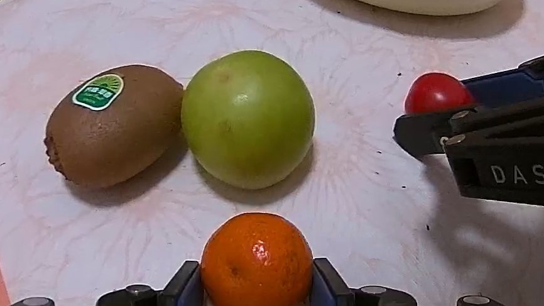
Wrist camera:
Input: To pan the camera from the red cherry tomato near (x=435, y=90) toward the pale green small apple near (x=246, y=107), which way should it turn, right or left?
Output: Left.
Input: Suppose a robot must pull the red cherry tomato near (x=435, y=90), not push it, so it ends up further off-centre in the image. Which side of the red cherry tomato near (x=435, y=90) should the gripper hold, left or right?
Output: Right.
